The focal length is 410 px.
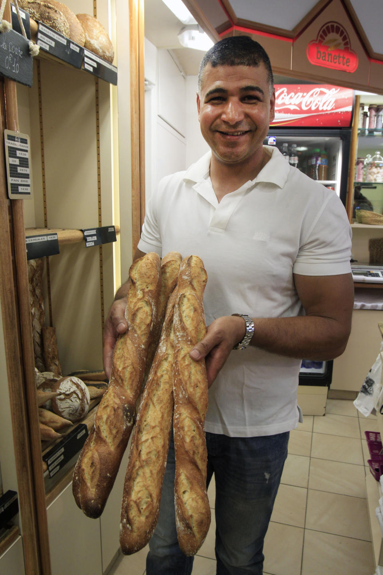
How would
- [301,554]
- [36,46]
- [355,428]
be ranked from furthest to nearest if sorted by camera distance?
[355,428]
[301,554]
[36,46]

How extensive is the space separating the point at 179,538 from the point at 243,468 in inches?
16.6

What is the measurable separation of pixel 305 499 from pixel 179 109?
370 centimetres

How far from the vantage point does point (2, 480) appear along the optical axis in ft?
3.78

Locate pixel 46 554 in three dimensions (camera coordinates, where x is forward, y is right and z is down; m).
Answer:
(1.27, -0.45, 0.83)

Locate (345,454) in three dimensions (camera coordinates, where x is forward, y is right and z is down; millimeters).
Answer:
(2797, 1055, 1145)

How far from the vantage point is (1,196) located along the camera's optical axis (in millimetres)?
1012

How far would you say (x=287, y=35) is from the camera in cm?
156

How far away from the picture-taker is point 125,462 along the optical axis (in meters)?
1.85

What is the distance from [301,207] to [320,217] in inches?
2.3

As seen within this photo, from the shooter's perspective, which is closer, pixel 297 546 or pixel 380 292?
pixel 297 546

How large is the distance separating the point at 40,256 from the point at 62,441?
2.14 ft

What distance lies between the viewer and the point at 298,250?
113 centimetres

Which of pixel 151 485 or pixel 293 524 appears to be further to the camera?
pixel 293 524

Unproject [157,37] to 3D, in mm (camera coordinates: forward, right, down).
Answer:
(2838, -235, -1737)

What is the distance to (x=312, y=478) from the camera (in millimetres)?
2549

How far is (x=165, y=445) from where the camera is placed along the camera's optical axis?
35.0 inches

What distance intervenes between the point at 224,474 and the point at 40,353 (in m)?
0.99

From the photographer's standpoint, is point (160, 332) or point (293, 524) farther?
point (293, 524)

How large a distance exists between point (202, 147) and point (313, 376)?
9.49 feet

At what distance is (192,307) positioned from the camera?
953 millimetres

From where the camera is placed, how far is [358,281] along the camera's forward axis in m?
3.39

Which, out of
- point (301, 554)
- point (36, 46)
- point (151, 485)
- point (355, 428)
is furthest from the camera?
point (355, 428)
